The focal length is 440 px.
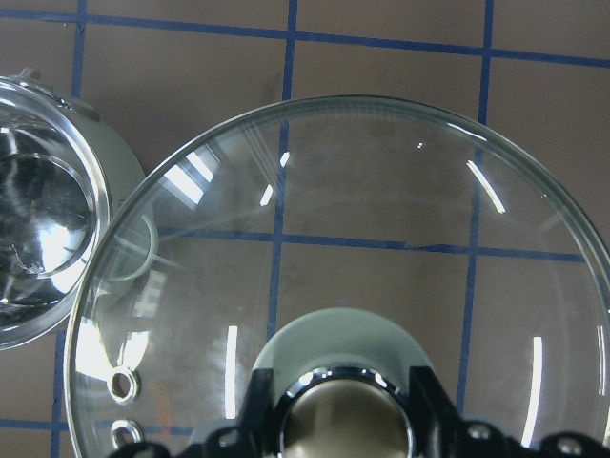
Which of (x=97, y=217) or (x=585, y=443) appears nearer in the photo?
(x=585, y=443)

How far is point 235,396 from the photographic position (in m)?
0.27

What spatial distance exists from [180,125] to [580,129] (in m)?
0.48

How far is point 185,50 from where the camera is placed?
0.51 m

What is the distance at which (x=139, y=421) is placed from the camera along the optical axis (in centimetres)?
21.1

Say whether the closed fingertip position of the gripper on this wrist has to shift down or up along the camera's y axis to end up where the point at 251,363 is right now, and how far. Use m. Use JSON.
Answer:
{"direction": "down", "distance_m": 0.030}

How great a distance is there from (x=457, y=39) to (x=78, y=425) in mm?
531

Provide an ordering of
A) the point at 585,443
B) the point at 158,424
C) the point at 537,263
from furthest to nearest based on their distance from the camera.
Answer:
1. the point at 537,263
2. the point at 158,424
3. the point at 585,443

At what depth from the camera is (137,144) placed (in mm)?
510

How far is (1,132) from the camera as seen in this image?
43.7 centimetres

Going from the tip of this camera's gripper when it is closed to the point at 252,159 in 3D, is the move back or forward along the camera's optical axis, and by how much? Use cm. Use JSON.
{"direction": "forward", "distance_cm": 5.7}

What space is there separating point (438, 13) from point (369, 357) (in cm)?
49.7

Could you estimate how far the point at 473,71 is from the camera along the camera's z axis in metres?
0.53

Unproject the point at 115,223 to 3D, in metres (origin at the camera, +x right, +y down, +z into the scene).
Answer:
(-0.084, -0.001, 0.191)

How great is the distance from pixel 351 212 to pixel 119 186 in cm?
24.3

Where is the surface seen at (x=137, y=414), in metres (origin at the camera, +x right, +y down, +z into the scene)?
(-0.084, 0.091, 0.212)

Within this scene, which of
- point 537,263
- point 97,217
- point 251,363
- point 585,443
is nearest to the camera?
point 585,443

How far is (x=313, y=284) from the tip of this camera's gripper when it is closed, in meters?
0.34

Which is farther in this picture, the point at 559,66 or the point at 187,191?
the point at 559,66

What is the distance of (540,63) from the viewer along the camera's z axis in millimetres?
529

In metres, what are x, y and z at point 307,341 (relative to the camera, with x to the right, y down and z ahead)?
(-0.001, 0.039, 0.150)

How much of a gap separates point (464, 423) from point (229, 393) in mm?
182

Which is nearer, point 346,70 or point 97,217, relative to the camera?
point 97,217

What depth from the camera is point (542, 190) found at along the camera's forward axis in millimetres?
190

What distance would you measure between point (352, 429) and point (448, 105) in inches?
18.60

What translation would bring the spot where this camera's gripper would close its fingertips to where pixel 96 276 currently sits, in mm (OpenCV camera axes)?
(-105, -38, 34)

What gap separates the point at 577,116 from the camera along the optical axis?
0.53 metres
